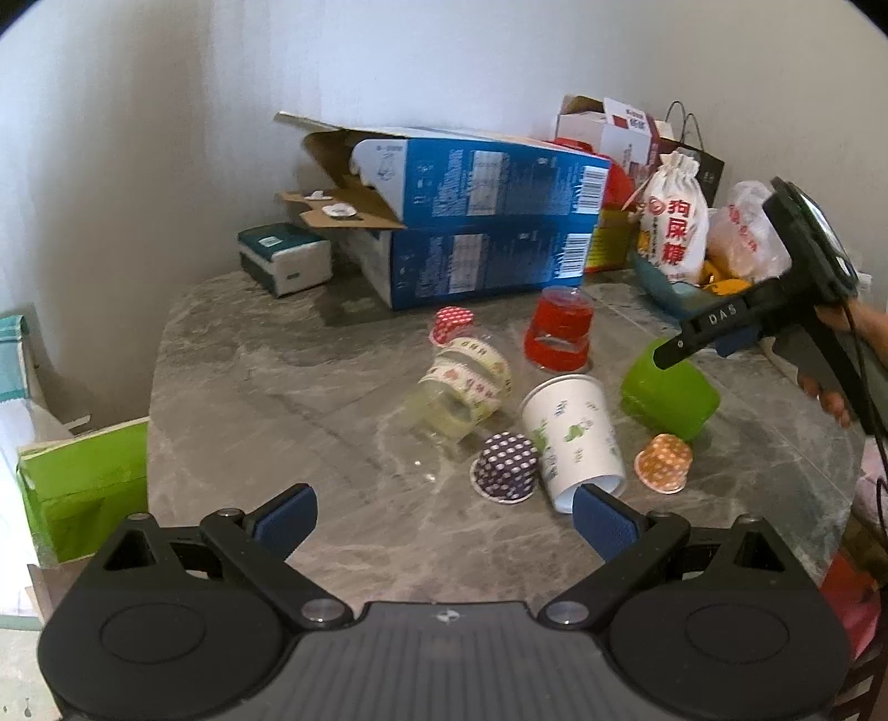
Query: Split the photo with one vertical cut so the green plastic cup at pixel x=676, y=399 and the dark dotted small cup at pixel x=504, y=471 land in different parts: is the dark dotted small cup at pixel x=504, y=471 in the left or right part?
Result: left
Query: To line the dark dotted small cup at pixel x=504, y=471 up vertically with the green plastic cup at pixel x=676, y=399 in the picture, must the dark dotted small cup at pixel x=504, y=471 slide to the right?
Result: yes
